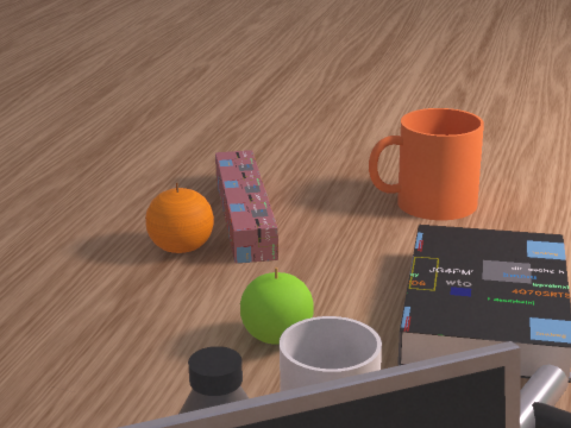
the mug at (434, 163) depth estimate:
1.077 m
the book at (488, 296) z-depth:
0.885 m
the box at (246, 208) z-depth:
1.049 m
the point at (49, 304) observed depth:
0.948 m
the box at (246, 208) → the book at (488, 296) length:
0.284 m
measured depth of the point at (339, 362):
0.739 m
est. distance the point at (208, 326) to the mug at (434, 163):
0.323 m
